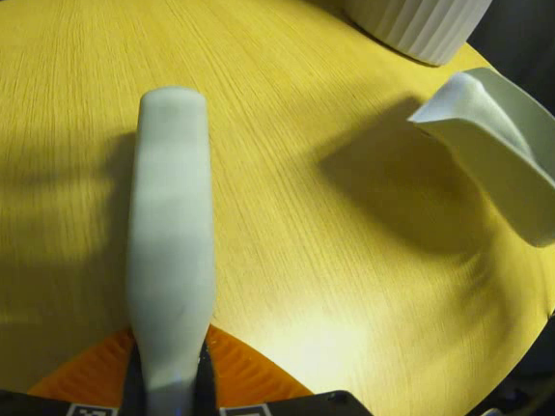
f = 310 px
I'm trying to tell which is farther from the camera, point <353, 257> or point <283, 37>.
Point <283, 37>.
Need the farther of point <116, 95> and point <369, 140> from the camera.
Point <369, 140>.
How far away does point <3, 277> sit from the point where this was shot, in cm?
Around 11.0cm.
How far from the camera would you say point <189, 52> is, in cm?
Around 22.1cm.
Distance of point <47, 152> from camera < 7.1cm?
No.
